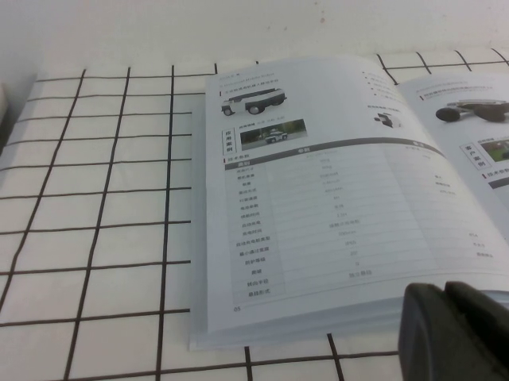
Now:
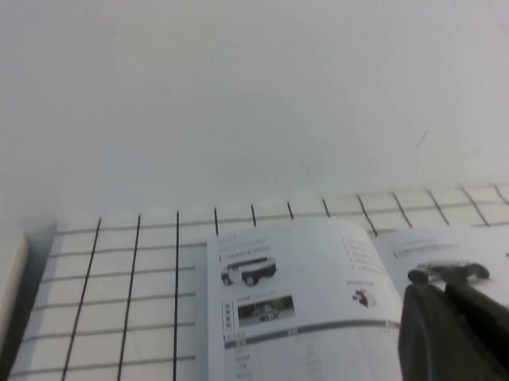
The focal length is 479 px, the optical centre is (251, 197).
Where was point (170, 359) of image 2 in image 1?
[163, 189]
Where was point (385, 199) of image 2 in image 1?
[408, 57]
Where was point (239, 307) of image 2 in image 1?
[242, 133]
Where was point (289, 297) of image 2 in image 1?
[301, 121]
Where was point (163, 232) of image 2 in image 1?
[156, 82]
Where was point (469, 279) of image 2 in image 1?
[506, 114]
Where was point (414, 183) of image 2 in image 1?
[440, 40]
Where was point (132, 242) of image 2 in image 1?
[121, 89]
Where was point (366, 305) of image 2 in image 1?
[390, 126]
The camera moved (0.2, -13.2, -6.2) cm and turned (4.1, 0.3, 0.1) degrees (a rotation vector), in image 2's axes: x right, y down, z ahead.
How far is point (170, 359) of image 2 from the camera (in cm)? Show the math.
Same point in image 1: (163, 189)
Lens distortion: small
With the camera's turn undone = (163, 189) rotated by (-4.1, -0.3, -0.1) degrees = (160, 223)
Disparity in y = 223 - 359 = -136 px
Pixels from centre = 223 - 197 = 26 px
Depth = (focal length × move down - pixels from centre × move ahead) / disparity = (479 × (-13.2) - 26 × (-6.2)) / (-136) = (-6322.8 - (-161.2)) / (-136) = -6161.6 / (-136) = 45.3 cm
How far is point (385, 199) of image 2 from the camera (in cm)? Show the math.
Same point in image 1: (408, 57)
Lens distortion: small
With the camera's turn undone = (408, 57) rotated by (-4.1, -0.3, -0.1) degrees = (402, 93)
Disparity in y = 93 - 199 = -106 px
Pixels from centre = 93 - 197 = -104 px
Depth = (focal length × move down - pixels from centre × move ahead) / disparity = (479 × (-13.2) - (-104) × (-6.2)) / (-106) = (-6322.8 - 644.8) / (-106) = -6967.6 / (-106) = 65.7 cm
